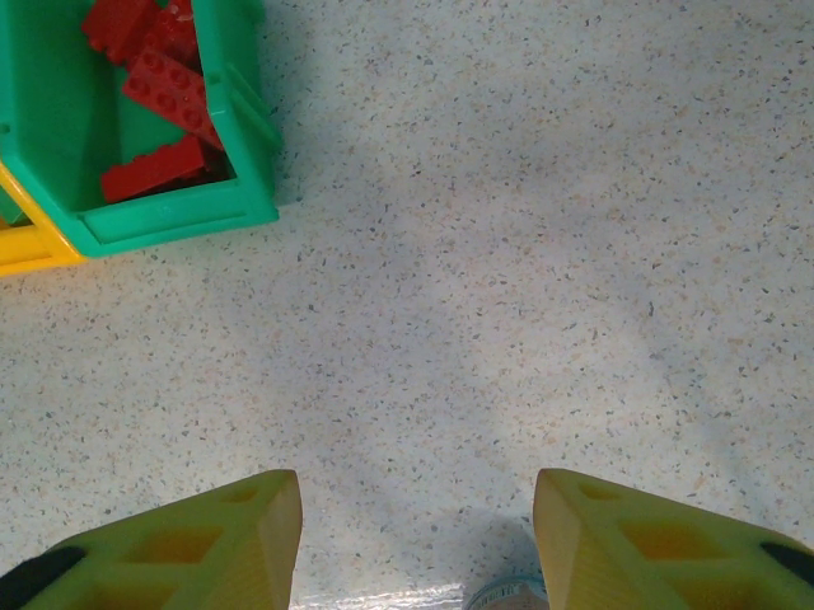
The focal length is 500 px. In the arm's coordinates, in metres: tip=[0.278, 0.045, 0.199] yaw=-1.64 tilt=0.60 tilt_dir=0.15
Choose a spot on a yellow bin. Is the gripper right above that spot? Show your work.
Yellow bin: at (34, 247)
Going straight down, the gripper lands at: (464, 414)
Offset right in the picture: about -0.240 m
Offset up in the picture: about 0.097 m
Picture right, in the arm's axes = (cos(yaw), sin(yaw)) = (cos(-1.64), sin(-1.64)) = (-0.069, -0.998)
Picture up, in the arm's axes = (-sin(yaw), cos(yaw)) = (0.998, -0.069)
Move = offset right * picture right + offset up * picture up = -0.240 * (-0.069, -0.998) + 0.097 * (0.998, -0.069) = (0.113, 0.233) m
Goal = tip + move = (0.278, 0.045) + (0.113, 0.233) = (0.391, 0.278) m
Length of the move = sqrt(0.113^2 + 0.233^2) = 0.259 m
Lined up (within 0.02 m)? 0.259 >= 0.02, so no
